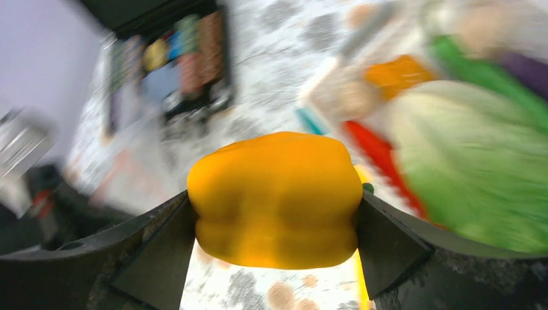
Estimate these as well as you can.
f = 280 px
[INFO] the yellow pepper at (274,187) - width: 0.074 m
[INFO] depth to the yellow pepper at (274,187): 0.111 m
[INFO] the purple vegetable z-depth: 0.270 m
